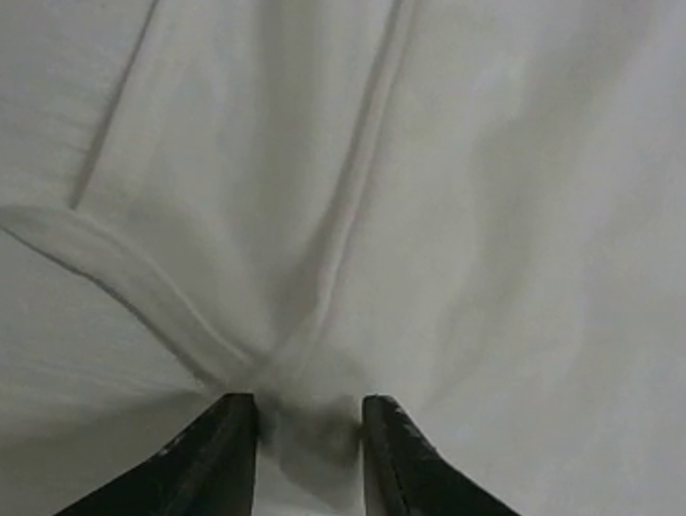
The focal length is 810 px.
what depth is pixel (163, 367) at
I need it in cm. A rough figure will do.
Roughly 15 centimeters.
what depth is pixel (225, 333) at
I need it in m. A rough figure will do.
I'd estimate 0.16 meters.
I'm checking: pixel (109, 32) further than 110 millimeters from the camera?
yes
